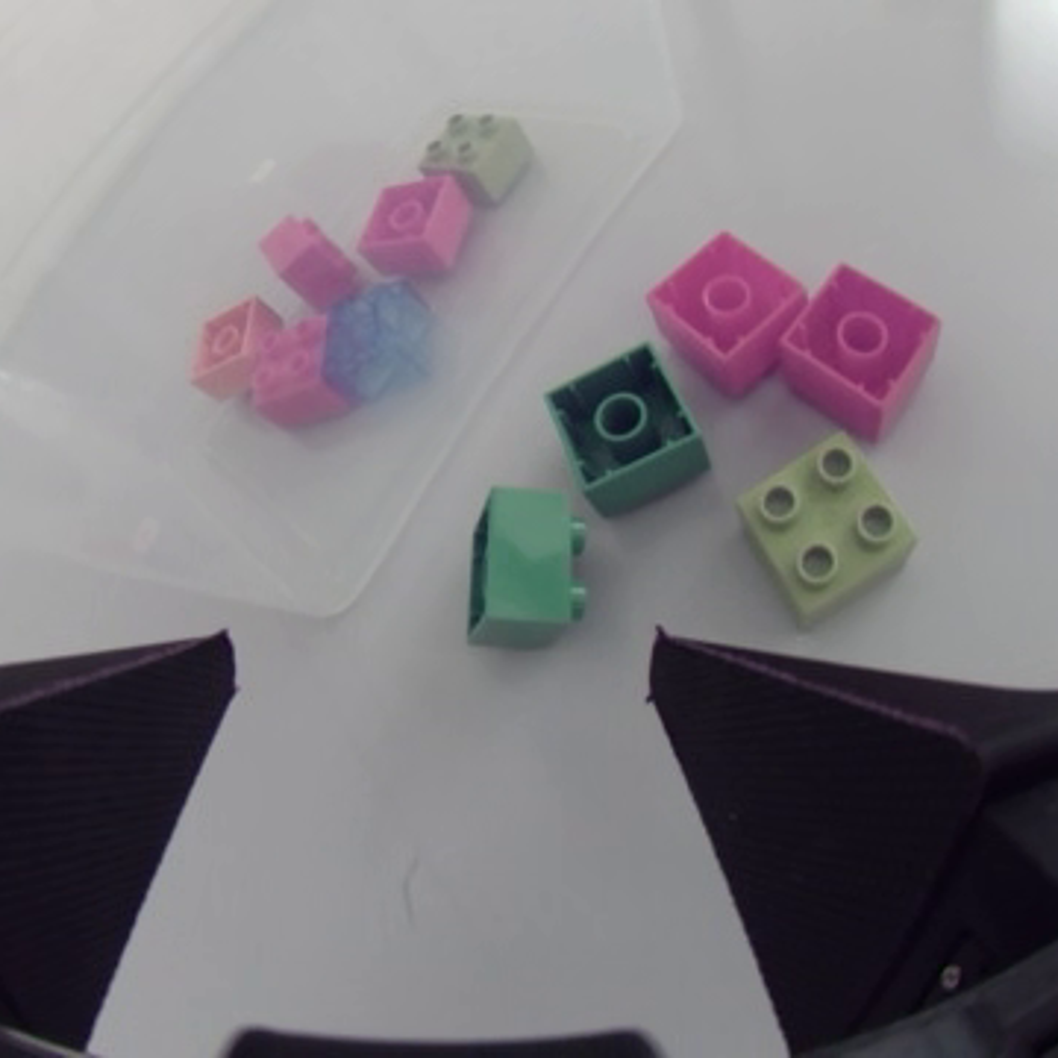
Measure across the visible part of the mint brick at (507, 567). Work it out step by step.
True size ≈ 2.3 cm
Opposite edges: (471, 565), (573, 571)
Size in the image = √((573 - 471)² + (571 - 565)²) = 102 px
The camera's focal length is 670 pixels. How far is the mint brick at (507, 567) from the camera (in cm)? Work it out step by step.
Depth = focal length · true size / size in the image = 670 · 2.3 / 102 = 15.1 cm
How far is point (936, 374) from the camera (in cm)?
13.8
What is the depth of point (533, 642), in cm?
15.9
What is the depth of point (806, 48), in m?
0.199
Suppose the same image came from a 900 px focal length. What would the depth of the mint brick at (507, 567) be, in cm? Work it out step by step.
Depth = focal length · true size / size in the image = 900 · 2.3 / 102 = 20.3 cm
